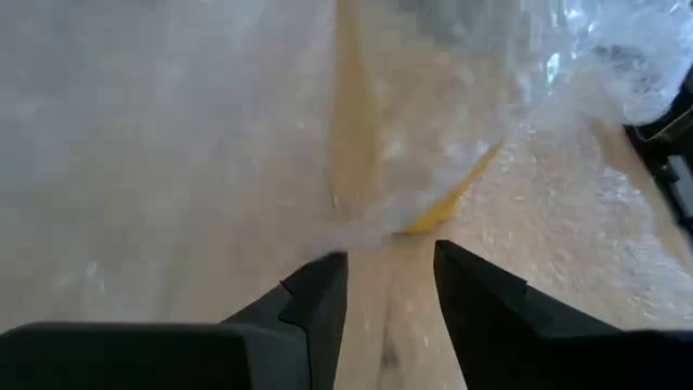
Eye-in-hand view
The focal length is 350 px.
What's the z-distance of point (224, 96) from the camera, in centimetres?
Approximately 22.9 centimeters.
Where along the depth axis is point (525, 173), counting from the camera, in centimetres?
Approximately 23.6 centimeters.
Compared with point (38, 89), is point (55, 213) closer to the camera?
Yes.
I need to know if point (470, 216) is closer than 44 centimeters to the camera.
Yes.
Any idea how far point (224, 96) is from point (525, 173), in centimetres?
Approximately 20.7 centimeters.
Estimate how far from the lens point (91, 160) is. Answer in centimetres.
Approximately 17.9 centimeters.
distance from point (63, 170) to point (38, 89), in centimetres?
Approximately 7.2 centimeters.
